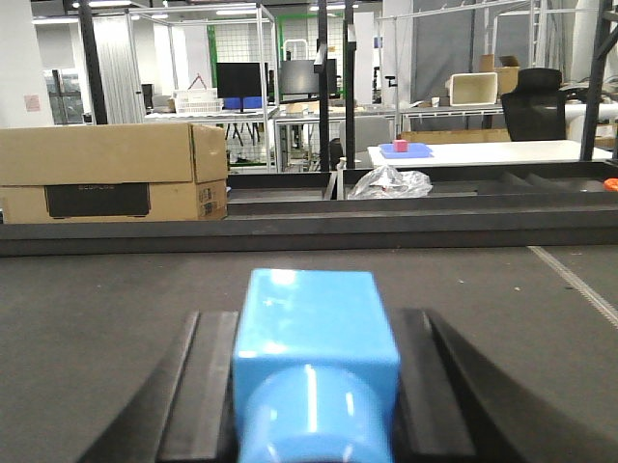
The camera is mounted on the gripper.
How far is the pink block @ (402,147) from where the picture was taken in centimetres? Answer: 232.4 centimetres
How far is the light blue block @ (313,318) from where the picture was taken in centimetres? Answer: 9.2 centimetres
How far is the spot at pixel (217,214) from where the picture was taken in centimetres? Answer: 119.5 centimetres
How far is the spot at pixel (47,299) from where the picture was taken in centimetres? Answer: 89.5 centimetres
How far is the spot at pixel (72,263) from where the picture was taken in centimetres? Answer: 105.8 centimetres
How far is the spot at pixel (378,257) from where the picture was taken in centimetres? Answer: 100.3 centimetres
